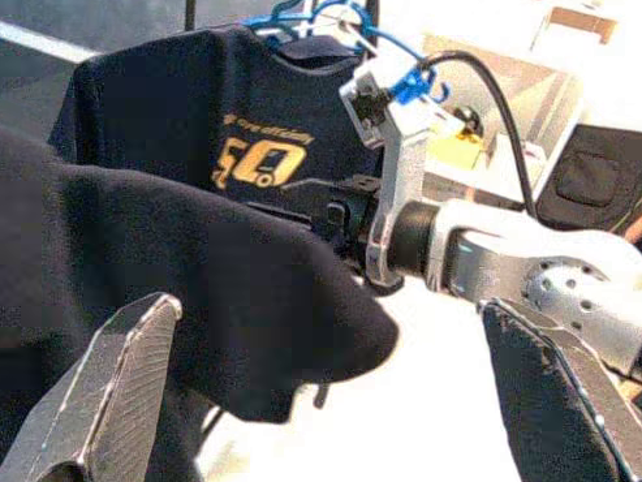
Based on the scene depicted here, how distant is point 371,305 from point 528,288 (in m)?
0.08

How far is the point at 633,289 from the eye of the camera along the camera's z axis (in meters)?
0.26

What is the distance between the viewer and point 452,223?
31.6 centimetres

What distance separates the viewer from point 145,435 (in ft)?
0.29

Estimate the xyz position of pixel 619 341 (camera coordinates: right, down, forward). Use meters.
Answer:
(0.144, 0.049, 0.261)

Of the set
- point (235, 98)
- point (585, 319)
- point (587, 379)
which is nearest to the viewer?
point (587, 379)

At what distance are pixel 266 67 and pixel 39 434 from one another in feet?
1.69

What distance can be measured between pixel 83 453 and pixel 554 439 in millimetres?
67

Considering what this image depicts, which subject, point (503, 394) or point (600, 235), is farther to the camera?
point (600, 235)

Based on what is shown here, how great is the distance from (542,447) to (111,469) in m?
0.07

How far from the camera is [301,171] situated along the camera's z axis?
0.61 m

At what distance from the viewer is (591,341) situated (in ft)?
0.89

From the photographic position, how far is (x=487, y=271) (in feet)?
0.98

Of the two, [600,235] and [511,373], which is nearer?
[511,373]

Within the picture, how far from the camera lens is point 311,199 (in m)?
0.37

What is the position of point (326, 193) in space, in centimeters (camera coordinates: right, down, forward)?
(0.3, -3.2, 35.7)

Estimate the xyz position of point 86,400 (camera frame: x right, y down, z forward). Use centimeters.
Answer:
(-3.3, 2.2, 7.3)

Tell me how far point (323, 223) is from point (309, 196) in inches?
0.92

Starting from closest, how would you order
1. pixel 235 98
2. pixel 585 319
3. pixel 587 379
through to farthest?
pixel 587 379 → pixel 585 319 → pixel 235 98

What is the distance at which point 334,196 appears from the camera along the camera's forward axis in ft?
1.16

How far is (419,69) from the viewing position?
0.30 m

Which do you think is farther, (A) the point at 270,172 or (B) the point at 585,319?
(A) the point at 270,172

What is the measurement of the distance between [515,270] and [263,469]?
0.77 meters
